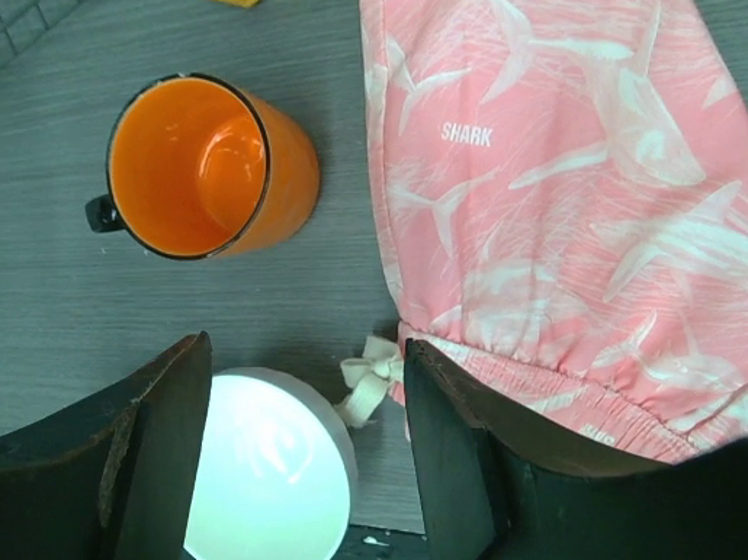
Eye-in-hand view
Toward the orange mug at [211, 170], does the white bowl at [275, 489] need to move up or down in the image?
Up
Looking at this wrist camera image, in which direction, left or right, would the orange mug at [211, 170] have to be shifted to sit in line with the gripper?
Right
left or right: gripper position relative to the white bowl at [275, 489] in the image?
Right
